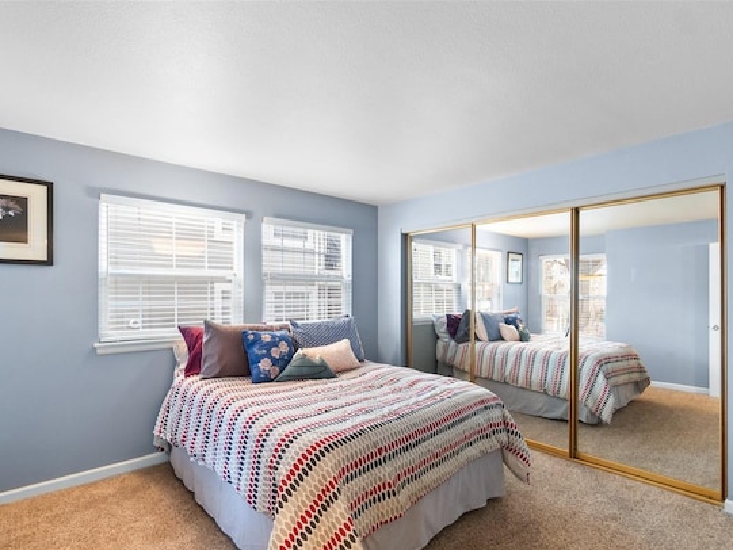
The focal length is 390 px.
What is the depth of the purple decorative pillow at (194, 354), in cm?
298.8
